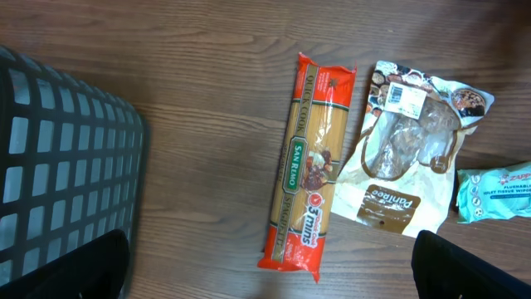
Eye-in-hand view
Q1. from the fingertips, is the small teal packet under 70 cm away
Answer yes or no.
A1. yes

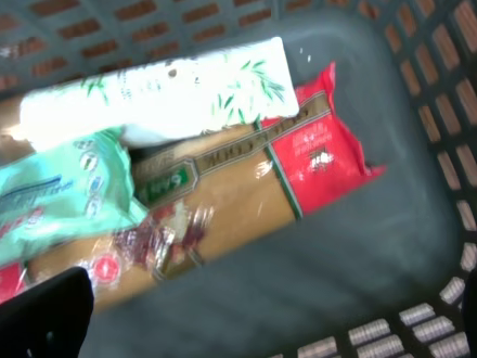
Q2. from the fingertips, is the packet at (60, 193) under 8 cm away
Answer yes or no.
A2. no

